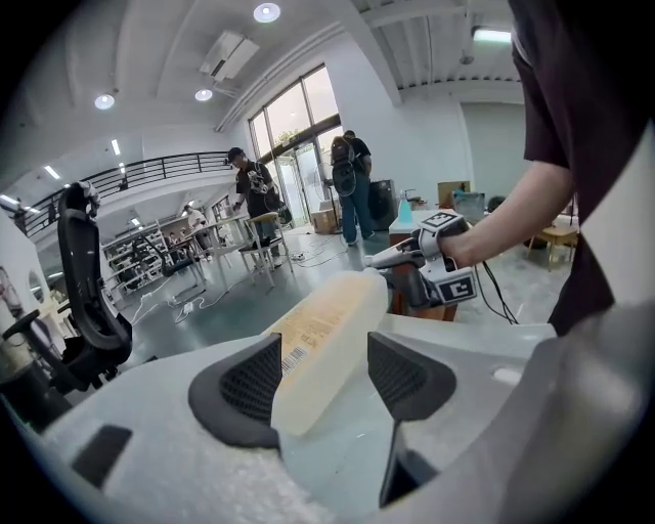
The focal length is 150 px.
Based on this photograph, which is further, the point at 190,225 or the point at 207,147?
the point at 207,147

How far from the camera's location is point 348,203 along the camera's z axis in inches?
82.14

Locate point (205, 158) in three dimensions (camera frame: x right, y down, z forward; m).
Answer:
(-4.413, -3.584, 4.085)

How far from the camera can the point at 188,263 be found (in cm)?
156.6

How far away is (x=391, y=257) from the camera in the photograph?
0.27m

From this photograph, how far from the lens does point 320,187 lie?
4108mm

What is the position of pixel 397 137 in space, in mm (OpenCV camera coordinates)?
(1343, -2332, 2398)

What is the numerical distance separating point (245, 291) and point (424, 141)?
373.2 centimetres

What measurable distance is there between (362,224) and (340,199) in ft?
1.71

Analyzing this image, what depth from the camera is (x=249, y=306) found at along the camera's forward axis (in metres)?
1.23

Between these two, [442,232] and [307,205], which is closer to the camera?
[442,232]

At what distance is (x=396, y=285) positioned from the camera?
0.912 feet

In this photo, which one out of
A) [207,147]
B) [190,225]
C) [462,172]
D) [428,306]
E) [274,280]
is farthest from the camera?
[207,147]

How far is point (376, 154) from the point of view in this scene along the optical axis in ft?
9.00

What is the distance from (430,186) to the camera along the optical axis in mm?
2482

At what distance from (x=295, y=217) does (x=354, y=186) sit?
3623mm

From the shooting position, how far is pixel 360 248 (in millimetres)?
2088

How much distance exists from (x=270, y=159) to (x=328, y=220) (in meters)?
3.41

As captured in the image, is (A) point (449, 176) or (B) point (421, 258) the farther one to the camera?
(A) point (449, 176)

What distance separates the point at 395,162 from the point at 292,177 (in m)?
3.31

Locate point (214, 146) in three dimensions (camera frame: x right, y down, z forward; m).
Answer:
(-4.299, -4.200, 4.287)

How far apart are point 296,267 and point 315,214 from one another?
2055 millimetres

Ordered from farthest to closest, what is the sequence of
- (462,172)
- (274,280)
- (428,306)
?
1. (462,172)
2. (274,280)
3. (428,306)
